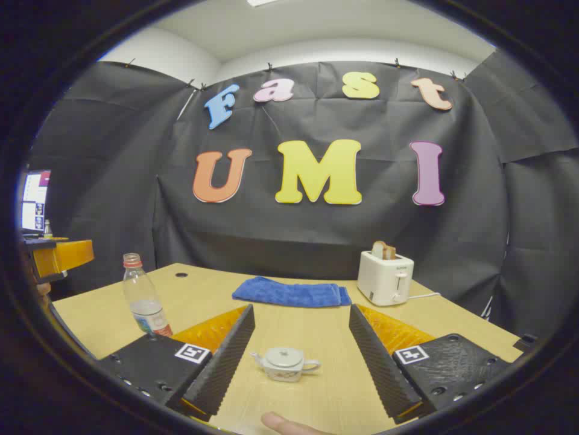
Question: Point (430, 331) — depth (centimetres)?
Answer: 31.6 centimetres

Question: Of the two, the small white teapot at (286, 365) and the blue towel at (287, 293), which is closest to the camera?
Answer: The small white teapot

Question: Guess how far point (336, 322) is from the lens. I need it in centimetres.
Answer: 43.3 centimetres

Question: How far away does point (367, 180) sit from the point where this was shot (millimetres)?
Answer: 747 millimetres

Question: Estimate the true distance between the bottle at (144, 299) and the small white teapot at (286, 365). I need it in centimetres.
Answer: 23.1 centimetres

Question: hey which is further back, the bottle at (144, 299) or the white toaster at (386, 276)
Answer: The white toaster

